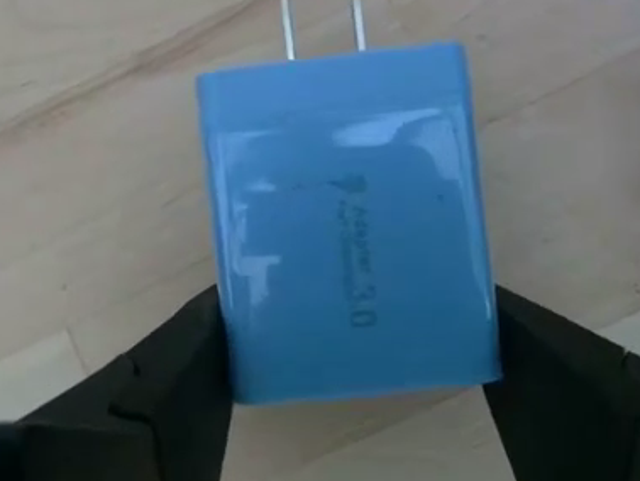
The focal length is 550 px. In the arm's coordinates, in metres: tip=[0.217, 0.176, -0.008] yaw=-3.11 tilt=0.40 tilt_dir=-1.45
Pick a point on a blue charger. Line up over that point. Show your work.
Blue charger: pixel (346, 219)
Going straight down, the gripper lands at: (351, 302)
Error right in the image ≈ -0.001 m
Error up in the image ≈ 0.016 m
Image right, in the arm's axes = (cos(yaw), sin(yaw)) = (cos(-3.11), sin(-3.11)) = (-1.000, -0.032)
Image up, in the arm's axes = (-sin(yaw), cos(yaw)) = (0.032, -1.000)
Move = error right × image right + error up × image up = -0.001 × (-1.000, -0.032) + 0.016 × (0.032, -1.000) = (0.002, -0.016) m
New position = tip + move = (0.217, 0.176) + (0.002, -0.016) = (0.219, 0.160) m
Distance to move = √(0.002² + (-0.016)²) = 0.016 m
Lined up before moving (within 0.02 m)? 0.016 < 0.02, so yes
